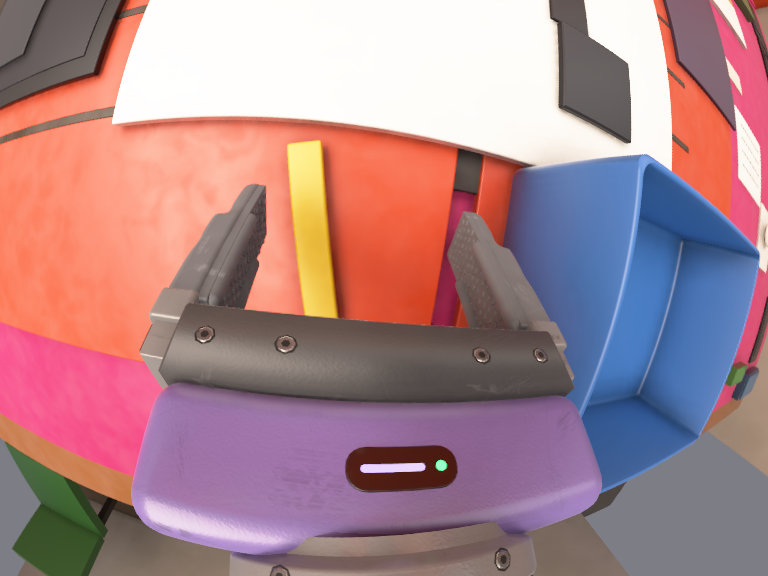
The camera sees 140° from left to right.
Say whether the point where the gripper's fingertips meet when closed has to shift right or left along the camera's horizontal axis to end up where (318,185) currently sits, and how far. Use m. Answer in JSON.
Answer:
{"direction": "left", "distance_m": 0.030}

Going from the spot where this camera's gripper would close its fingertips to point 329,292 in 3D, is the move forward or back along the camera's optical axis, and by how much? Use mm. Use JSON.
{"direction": "forward", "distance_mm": 51}

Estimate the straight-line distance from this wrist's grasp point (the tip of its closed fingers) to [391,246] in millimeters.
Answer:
66

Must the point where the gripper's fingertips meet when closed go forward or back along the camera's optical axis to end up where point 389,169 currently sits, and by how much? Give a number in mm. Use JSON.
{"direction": "forward", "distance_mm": 50}

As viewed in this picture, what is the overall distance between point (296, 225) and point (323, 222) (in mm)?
17

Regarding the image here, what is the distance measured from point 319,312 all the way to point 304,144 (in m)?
0.108

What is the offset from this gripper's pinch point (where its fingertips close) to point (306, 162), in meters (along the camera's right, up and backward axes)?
(-0.037, 0.044, -0.028)

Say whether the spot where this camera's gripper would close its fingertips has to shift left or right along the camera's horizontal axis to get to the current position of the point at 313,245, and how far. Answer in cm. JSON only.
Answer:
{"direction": "left", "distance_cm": 3.4}

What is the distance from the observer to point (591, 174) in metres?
0.131

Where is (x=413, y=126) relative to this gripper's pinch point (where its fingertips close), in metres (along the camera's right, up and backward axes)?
(0.029, 0.071, -0.033)

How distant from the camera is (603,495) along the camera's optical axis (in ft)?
5.960

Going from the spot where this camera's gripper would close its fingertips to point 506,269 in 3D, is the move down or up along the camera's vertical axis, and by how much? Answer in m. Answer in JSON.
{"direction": "down", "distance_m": 0.026}

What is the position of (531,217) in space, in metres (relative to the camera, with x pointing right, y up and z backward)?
(0.096, 0.046, -0.186)

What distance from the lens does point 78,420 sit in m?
0.216

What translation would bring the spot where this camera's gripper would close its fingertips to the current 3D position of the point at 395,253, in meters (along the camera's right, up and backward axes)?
(0.018, -0.009, -0.065)

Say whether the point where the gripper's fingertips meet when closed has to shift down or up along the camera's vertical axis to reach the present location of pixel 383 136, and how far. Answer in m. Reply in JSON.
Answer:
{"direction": "up", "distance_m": 0.069}

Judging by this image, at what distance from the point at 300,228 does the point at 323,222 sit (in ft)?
0.049

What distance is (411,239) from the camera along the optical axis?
0.214m

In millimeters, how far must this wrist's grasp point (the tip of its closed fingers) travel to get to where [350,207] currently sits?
58

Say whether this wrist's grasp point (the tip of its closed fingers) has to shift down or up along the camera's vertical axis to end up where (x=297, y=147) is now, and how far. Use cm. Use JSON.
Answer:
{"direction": "up", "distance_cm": 5.3}
